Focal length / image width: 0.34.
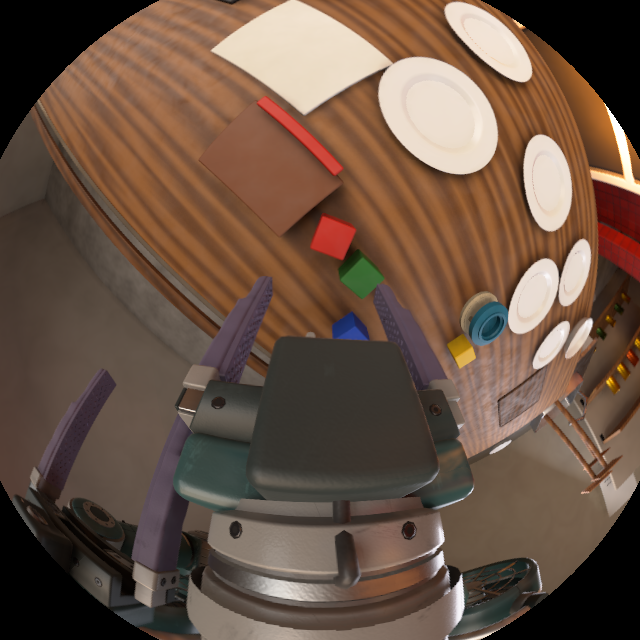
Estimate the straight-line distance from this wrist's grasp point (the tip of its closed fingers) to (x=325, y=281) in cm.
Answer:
20.4

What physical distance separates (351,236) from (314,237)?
5.0 centimetres

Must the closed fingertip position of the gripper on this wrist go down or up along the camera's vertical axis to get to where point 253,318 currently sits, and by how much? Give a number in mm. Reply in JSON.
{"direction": "down", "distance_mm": 23}

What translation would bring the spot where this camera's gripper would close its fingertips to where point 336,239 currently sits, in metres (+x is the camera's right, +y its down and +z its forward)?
(0.019, -0.085, 0.110)

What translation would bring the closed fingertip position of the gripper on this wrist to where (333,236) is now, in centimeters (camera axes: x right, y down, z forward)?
(1.5, -8.8, 10.8)

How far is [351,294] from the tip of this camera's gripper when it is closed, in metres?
0.220

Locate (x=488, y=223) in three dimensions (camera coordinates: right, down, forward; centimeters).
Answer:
(31.2, -17.9, 28.6)

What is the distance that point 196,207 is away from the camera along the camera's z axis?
287 mm

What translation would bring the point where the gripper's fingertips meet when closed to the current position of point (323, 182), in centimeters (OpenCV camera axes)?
(0.1, -15.6, 7.7)

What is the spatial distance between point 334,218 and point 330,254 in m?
0.053

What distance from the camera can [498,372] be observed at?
51.7cm

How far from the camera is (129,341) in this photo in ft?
4.592

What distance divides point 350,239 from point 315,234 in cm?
4.8

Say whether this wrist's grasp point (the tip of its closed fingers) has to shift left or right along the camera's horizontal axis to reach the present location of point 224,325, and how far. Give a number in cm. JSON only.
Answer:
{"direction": "left", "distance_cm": 5.3}

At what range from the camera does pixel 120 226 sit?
1.077m

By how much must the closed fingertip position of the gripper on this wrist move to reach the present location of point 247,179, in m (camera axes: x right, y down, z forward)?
(-0.102, -0.166, 0.071)

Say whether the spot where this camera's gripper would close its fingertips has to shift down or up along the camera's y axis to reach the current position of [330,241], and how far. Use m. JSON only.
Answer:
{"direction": "up", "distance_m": 0.082}

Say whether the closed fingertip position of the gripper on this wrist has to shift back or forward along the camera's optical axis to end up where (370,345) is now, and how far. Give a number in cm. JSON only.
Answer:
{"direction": "back", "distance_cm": 11.7}

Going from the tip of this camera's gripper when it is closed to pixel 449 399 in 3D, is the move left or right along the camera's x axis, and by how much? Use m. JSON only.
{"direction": "right", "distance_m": 0.049}

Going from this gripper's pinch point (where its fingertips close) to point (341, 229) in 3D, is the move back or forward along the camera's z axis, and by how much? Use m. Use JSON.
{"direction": "forward", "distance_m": 0.102}
